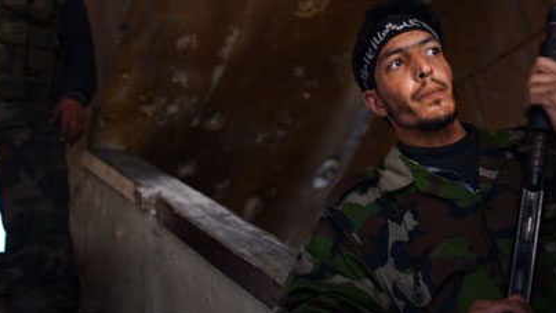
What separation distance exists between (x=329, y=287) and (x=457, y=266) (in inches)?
8.3

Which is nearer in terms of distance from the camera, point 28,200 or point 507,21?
point 28,200

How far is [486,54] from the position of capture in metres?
2.80

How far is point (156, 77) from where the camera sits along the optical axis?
2989 millimetres

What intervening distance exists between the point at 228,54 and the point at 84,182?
826 millimetres

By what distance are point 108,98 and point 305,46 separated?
95 centimetres

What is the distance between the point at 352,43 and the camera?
11.0 ft

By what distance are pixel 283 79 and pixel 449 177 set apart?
2.12 m

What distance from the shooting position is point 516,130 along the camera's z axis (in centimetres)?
134

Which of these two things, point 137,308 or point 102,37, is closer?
point 137,308

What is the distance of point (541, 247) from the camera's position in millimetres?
1109

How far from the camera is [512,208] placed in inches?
45.7

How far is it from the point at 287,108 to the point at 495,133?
2.12 meters

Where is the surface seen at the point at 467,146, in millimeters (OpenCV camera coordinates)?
(371, -19, 1323)

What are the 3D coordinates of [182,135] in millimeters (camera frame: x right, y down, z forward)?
(-433, -96, 3184)

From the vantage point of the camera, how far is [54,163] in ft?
7.73

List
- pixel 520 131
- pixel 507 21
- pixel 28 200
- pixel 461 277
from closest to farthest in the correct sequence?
pixel 461 277
pixel 520 131
pixel 28 200
pixel 507 21

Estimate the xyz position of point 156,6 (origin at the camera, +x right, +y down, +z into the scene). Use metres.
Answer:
(-0.49, -0.61, 2.80)

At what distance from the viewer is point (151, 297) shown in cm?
220

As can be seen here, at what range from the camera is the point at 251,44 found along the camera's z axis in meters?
3.11

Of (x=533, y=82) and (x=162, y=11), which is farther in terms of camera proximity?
(x=162, y=11)

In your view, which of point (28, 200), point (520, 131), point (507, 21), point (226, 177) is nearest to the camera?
point (520, 131)

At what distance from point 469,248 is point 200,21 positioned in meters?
2.05
